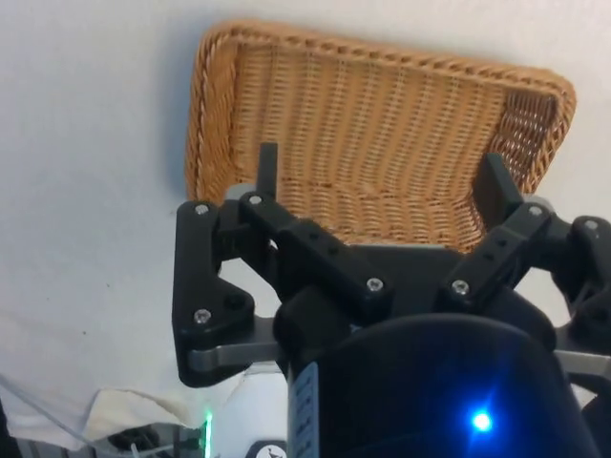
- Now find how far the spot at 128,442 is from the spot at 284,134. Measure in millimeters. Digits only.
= 543
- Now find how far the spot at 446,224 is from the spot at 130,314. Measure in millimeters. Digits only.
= 365
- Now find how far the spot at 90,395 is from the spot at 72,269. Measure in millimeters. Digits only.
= 224
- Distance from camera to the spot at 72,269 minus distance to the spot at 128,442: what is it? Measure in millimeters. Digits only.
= -208
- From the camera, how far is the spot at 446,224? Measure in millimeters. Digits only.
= 568
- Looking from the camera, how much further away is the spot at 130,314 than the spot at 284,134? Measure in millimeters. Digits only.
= 153
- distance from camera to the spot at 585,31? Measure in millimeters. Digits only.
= 475
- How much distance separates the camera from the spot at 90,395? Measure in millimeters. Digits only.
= 757
